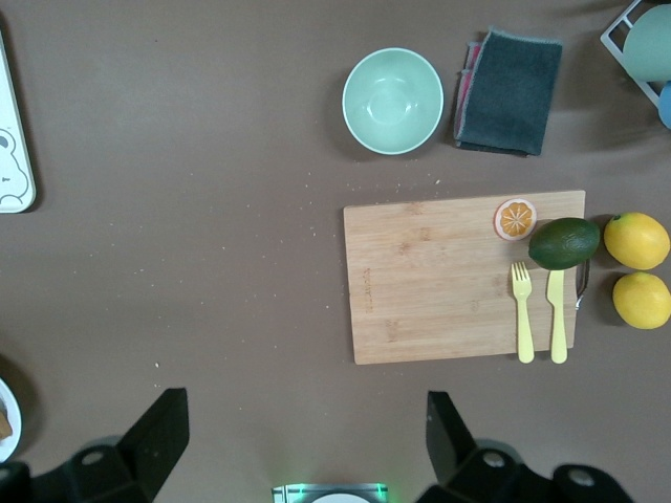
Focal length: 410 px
The camera sees the spot at pixel (497, 377) at a depth of 627 mm.
The camera sees the green bowl at (392, 101) at a depth of 517 mm.
The camera sees the cutting board at (461, 278) at a depth of 574 mm.
The camera sees the spot at pixel (302, 359) at a depth of 622 mm.
The camera sees the spot at pixel (338, 198) at a depth of 562 mm.
